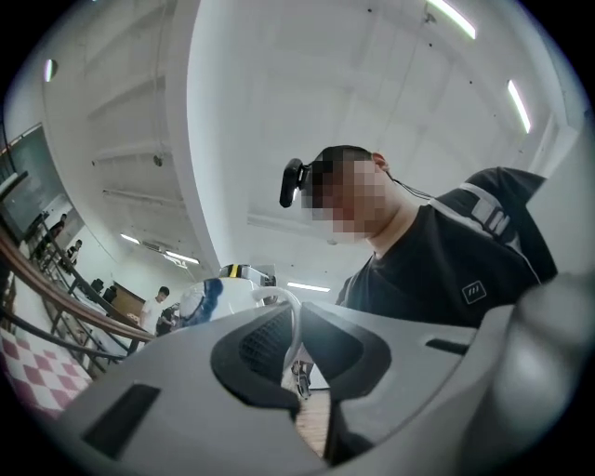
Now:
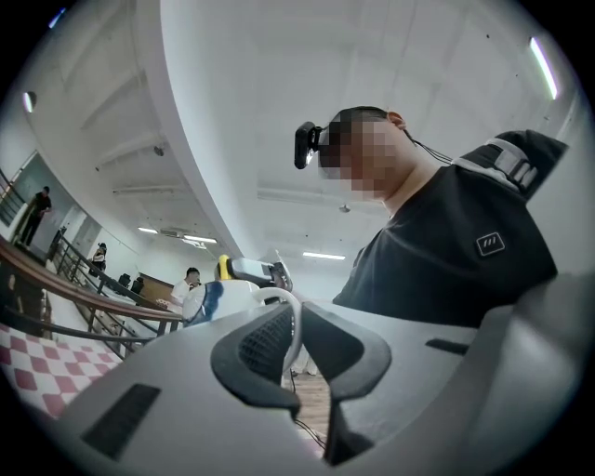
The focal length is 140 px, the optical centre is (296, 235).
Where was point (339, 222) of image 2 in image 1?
[326, 254]
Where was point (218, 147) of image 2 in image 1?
[218, 168]
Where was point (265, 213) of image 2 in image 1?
[253, 239]
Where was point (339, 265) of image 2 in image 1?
[324, 297]
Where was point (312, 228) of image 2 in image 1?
[298, 258]
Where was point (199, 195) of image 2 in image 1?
[191, 213]
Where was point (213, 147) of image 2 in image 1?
[213, 168]
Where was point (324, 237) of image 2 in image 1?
[310, 268]
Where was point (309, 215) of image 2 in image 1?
[296, 245]
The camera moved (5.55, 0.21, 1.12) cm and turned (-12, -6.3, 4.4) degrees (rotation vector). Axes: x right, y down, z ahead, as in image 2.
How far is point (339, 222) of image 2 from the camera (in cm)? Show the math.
Same point in image 1: (326, 254)
Lens distortion: small
Corrected for the turn = (326, 254) rotated by (12, 6.3, -4.4) degrees = (343, 222)
Parallax in x = 343 - 339 = 4 px, too small to triangulate
Depth by eye: about 345.9 cm
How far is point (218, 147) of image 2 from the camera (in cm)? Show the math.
Same point in image 1: (218, 168)
Lens distortion: too large to triangulate
Depth by eye: about 124.0 cm
